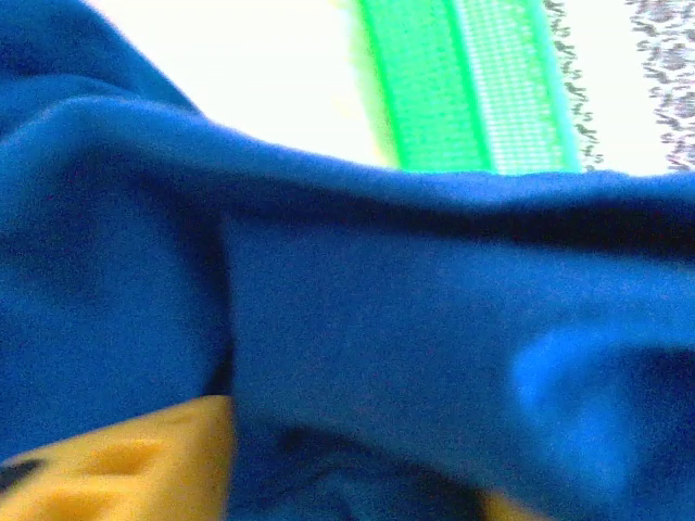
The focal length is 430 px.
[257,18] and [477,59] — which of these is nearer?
[257,18]

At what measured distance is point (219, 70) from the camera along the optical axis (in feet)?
0.878

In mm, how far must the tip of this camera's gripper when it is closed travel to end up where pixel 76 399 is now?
71

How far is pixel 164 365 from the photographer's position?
0.362ft

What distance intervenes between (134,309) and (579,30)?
672 millimetres

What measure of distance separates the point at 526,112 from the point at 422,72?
0.227m

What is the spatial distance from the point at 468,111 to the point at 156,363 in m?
0.282

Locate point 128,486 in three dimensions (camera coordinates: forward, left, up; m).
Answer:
(0.058, 0.029, -0.031)

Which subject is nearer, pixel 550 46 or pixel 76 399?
pixel 76 399

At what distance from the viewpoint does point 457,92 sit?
0.316 m

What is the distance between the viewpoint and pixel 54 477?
0.060 meters

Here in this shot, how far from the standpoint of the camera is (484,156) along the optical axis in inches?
12.12

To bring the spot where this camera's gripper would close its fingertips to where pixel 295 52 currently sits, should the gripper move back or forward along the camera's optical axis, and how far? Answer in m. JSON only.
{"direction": "forward", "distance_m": 0.229}

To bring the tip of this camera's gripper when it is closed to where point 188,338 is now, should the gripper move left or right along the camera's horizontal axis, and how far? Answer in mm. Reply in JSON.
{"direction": "left", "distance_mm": 40}

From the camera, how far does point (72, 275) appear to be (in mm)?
105

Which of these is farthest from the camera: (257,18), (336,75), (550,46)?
(550,46)

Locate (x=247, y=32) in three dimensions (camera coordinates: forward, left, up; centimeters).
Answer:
(29.0, 6.4, 15.9)

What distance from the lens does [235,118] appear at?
0.883 ft

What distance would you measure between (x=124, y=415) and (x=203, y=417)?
0.043 metres

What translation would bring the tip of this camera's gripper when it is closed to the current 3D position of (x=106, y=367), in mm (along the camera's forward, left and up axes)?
(16, 61, 8)

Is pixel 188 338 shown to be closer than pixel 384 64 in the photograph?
Yes

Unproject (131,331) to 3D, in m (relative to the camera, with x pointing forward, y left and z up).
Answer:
(0.109, 0.053, -0.017)

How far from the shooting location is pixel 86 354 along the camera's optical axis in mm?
108

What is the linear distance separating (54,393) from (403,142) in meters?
0.333

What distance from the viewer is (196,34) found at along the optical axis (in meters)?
0.260

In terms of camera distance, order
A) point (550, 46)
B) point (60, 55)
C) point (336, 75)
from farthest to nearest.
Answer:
point (550, 46) > point (336, 75) > point (60, 55)

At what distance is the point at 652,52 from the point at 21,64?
2.126 feet
